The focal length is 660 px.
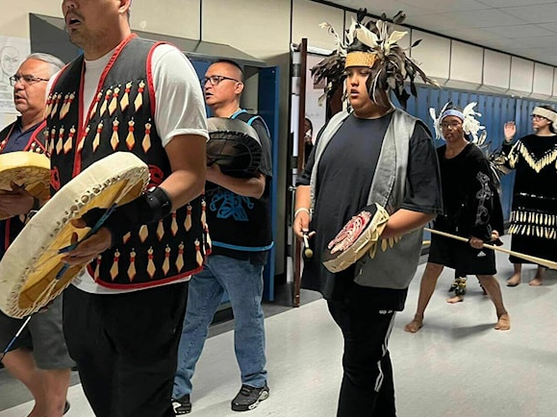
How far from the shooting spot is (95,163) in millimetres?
1345

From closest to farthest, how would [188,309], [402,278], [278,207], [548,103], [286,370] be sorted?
[402,278] → [188,309] → [286,370] → [278,207] → [548,103]

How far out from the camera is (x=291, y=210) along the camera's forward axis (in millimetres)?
5549

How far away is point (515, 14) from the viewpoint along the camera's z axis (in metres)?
6.79

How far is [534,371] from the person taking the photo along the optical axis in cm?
374

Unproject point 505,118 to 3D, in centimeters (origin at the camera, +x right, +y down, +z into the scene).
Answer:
(316, -125, 946)

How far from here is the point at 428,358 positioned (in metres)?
3.91

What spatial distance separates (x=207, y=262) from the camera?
2.98 m

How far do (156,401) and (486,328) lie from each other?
3.49 m

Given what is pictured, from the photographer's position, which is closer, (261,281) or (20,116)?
(20,116)

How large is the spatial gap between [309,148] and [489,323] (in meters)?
1.94

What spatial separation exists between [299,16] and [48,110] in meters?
4.45

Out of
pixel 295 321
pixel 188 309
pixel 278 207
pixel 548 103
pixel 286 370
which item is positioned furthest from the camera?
pixel 548 103

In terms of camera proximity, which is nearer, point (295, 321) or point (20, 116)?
point (20, 116)

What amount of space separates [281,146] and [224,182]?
3.11m

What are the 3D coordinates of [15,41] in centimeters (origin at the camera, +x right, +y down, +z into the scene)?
(-143, -91, 356)

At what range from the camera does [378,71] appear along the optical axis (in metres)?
2.37

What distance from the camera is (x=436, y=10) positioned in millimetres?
6523

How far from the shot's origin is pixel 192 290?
301 cm

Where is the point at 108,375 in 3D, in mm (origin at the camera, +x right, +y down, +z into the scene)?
(-433, 425, 1647)

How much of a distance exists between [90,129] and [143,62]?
0.20m

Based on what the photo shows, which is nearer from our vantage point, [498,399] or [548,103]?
[498,399]

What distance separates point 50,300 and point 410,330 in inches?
129
